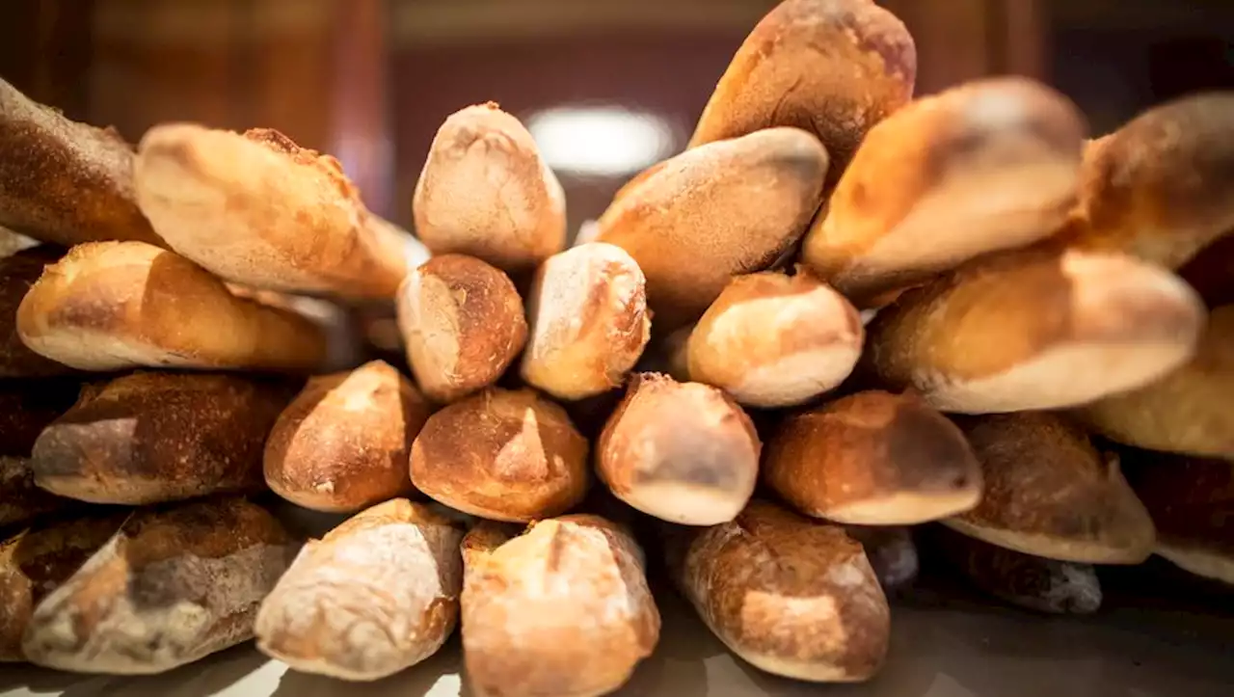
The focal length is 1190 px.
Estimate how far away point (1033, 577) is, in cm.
57.5
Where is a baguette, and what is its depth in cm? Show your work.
Location: (1035, 332)
Edges: (865, 352), (1203, 314)
Size in the image = √((1203 - 865)² + (352 - 314)²) = 340 px
Physical size ≈ 13.0 cm
Distance from the camera = focal length · physical size / size in the image = 1190 · 13.0 / 340 = 45.5 cm
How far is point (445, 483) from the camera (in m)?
0.51
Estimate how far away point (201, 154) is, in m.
0.48
